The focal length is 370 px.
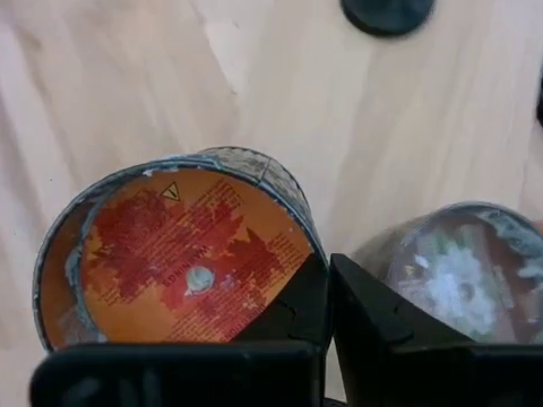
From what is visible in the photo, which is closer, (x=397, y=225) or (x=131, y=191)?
(x=131, y=191)

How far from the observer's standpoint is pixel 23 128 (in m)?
0.414

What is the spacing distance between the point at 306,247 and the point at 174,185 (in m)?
0.049

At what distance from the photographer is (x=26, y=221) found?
0.394 meters

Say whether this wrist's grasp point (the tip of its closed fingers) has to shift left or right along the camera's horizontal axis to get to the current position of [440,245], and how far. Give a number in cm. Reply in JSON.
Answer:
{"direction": "right", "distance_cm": 5.3}

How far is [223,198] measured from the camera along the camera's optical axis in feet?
0.411

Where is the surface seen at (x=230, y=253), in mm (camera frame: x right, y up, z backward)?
(-14, -18, -128)

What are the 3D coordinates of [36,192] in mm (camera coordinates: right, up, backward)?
(-250, 11, -399)

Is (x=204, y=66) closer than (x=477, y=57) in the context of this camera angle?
No

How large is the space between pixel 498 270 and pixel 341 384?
4.83 inches

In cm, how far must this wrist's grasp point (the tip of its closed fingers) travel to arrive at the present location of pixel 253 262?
2.9

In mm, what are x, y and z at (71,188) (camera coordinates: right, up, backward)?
(-214, 16, -399)

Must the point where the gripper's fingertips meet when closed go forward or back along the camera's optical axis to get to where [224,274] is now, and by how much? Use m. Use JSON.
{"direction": "forward", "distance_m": 0.021}

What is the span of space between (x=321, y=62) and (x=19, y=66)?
37.0 cm

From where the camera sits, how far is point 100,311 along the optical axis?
12.7cm

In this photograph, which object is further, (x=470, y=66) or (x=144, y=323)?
(x=470, y=66)

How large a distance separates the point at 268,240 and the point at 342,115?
0.499 ft

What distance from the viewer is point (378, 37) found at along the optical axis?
260mm

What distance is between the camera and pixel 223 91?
1.362 feet

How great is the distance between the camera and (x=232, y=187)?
0.407 ft

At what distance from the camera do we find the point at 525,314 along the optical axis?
0.450ft

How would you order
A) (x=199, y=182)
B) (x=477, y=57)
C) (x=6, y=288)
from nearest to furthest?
1. (x=199, y=182)
2. (x=477, y=57)
3. (x=6, y=288)

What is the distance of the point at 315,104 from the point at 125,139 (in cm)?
24.6

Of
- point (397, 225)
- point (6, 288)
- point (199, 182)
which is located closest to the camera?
point (199, 182)

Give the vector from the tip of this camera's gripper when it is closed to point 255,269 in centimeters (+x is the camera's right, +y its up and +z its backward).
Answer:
(-2.1, -0.4, -1.9)

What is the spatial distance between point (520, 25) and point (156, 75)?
35.4 cm

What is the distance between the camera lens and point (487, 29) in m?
0.259
